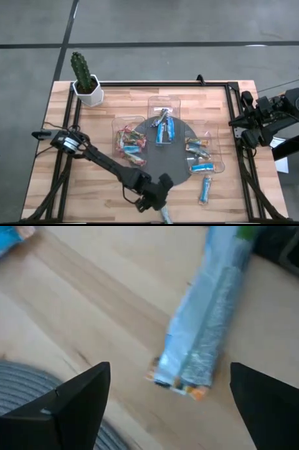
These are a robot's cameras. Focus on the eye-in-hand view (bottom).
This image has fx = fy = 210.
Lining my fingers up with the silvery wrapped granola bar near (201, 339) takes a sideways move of 2cm to the right.
